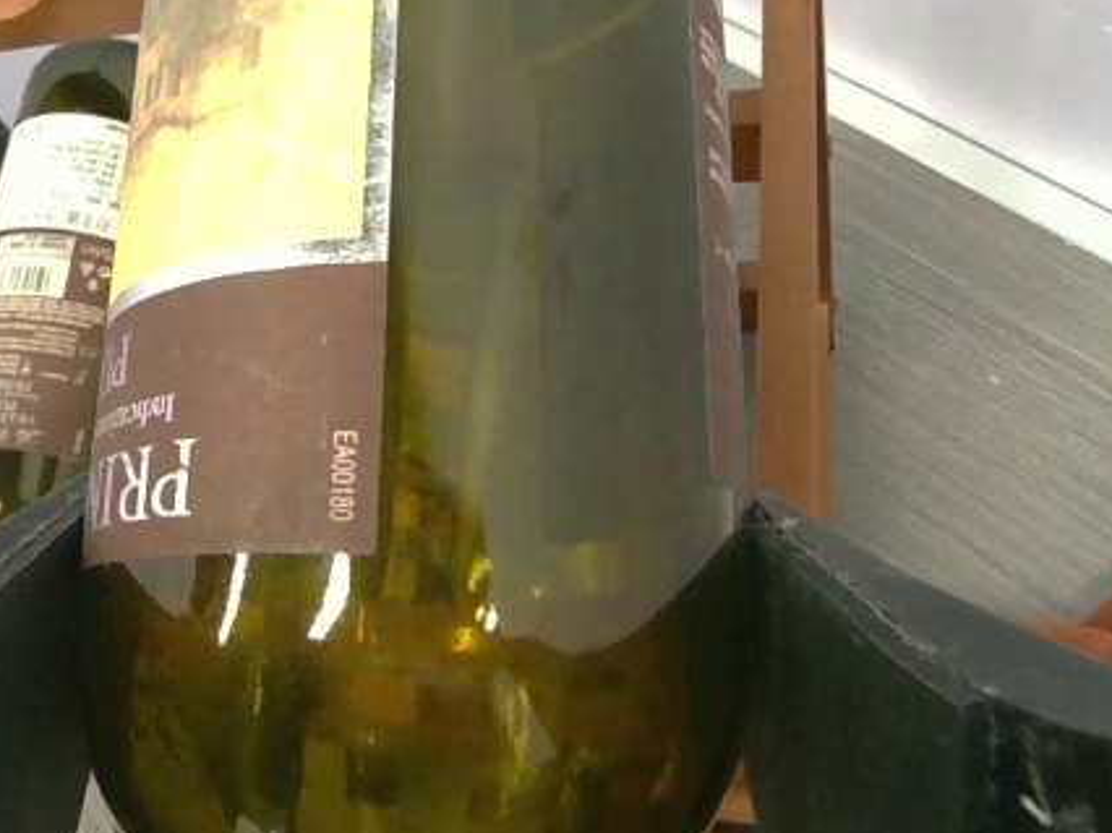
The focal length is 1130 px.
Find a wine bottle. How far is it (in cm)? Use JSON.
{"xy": [416, 609], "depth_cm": 9.6}
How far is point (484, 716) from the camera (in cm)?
9.5
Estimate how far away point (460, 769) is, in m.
0.10
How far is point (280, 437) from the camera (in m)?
0.10
